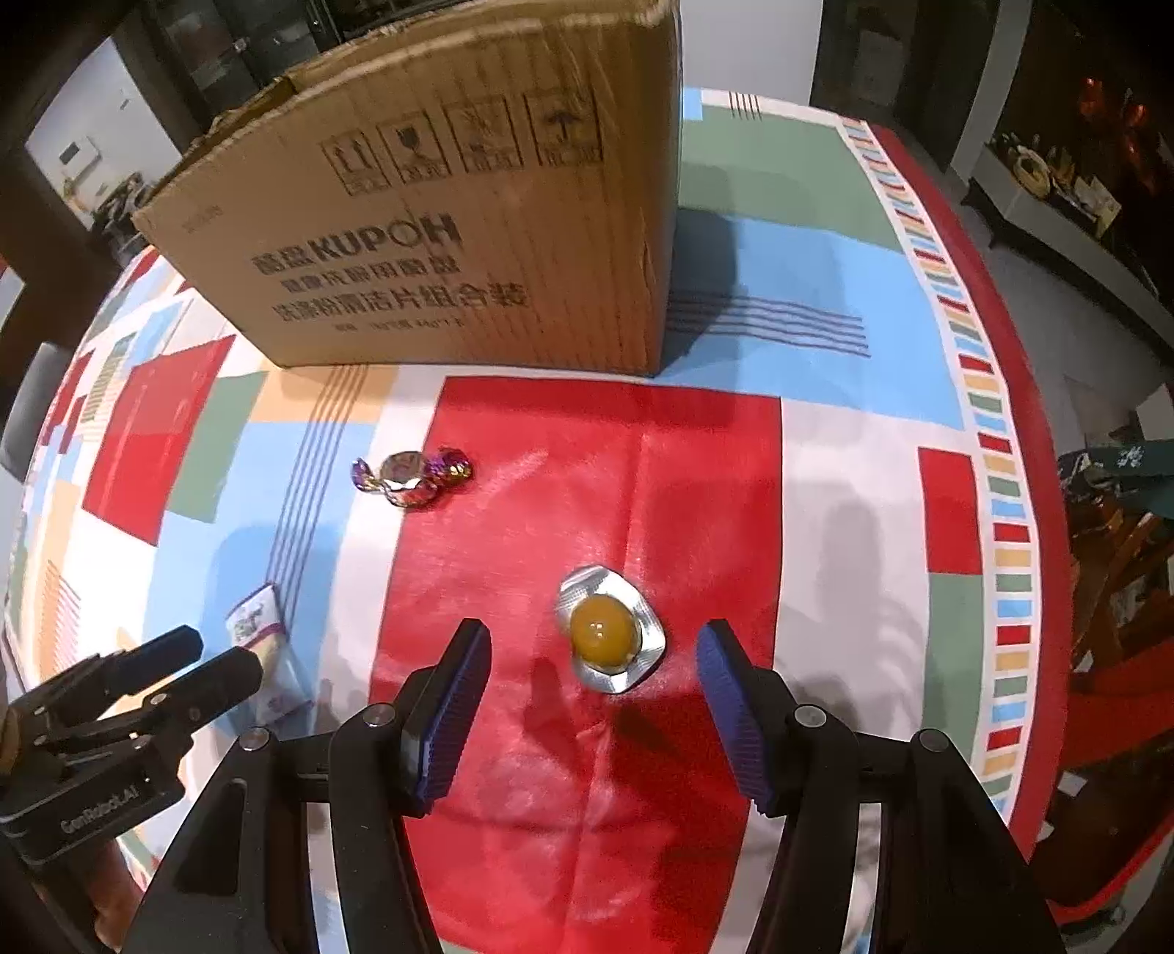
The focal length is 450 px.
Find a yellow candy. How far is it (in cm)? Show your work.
Location: (605, 643)
Edge pixels: (577, 606), (630, 659)
Span in pixels = √((630 − 577)² + (659 − 606)²) = 75 px
Physical span ≈ 2.6 cm
Distance = focal length × physical span ÷ span in pixels = 450 × 2.6 ÷ 75 = 15.6 cm
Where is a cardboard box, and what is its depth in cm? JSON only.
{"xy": [458, 183], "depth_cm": 10.1}
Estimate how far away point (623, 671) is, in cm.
15.0
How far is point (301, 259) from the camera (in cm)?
13.1
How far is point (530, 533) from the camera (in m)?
0.18
